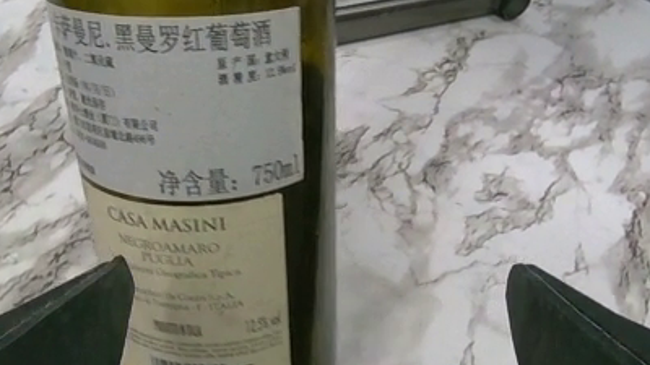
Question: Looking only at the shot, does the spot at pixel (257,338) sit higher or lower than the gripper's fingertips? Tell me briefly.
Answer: In the shot, the spot at pixel (257,338) appears lower than the gripper's fingertips.

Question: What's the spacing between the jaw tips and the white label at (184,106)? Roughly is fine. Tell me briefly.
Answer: Distance is 52 millimetres.

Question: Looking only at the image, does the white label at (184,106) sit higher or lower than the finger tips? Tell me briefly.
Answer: In the image, the white label at (184,106) appears higher than the finger tips.

